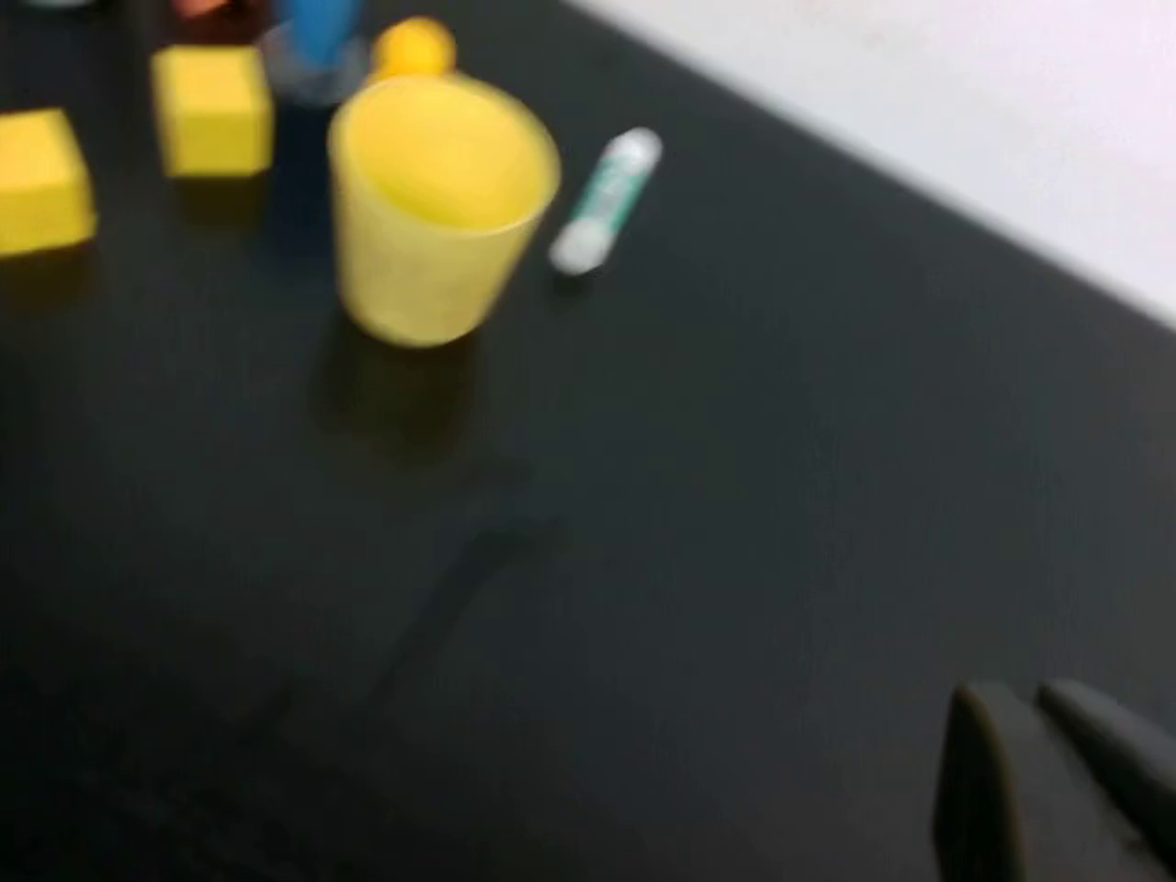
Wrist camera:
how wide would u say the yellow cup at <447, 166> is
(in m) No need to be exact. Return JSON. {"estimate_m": 0.08}
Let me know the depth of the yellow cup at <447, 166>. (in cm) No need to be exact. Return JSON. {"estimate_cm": 45}
